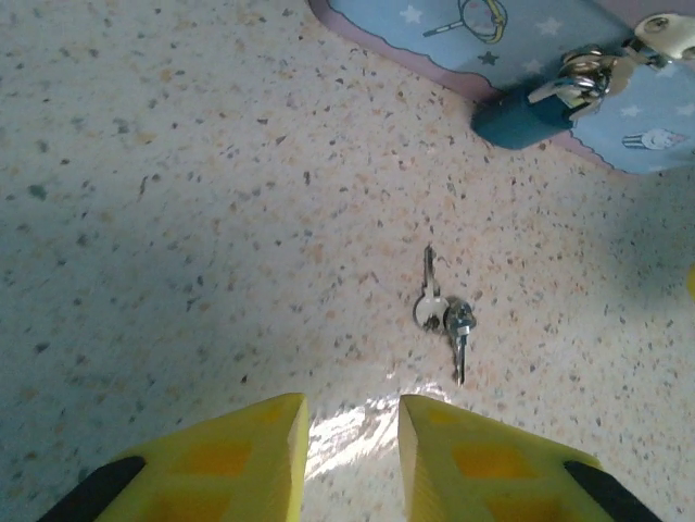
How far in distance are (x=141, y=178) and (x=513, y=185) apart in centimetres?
13.4

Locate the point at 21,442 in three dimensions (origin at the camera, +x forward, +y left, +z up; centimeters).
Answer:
(10.4, 8.1, -4.5)

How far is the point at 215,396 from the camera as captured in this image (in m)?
0.12

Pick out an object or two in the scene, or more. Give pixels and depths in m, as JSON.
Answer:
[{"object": "dark blue padlock", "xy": [527, 119], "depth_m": 0.144}, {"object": "tin", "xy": [456, 26], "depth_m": 0.131}, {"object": "key", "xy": [431, 308], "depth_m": 0.151}]

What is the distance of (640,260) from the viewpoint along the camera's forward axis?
19.5 centimetres

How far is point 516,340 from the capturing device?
0.542ft

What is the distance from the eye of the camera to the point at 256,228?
0.13m

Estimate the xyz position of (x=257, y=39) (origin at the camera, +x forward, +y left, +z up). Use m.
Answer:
(0.132, 0.028, 0.069)

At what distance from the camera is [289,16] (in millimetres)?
136

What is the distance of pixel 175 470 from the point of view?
6.2cm

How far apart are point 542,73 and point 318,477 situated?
151 millimetres

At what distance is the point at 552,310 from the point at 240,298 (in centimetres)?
12.6

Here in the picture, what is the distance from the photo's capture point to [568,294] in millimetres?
177

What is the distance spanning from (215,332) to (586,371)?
0.15 meters

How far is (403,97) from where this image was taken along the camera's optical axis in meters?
0.15

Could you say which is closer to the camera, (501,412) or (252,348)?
(252,348)

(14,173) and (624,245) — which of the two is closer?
(14,173)

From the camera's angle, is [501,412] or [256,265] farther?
[501,412]
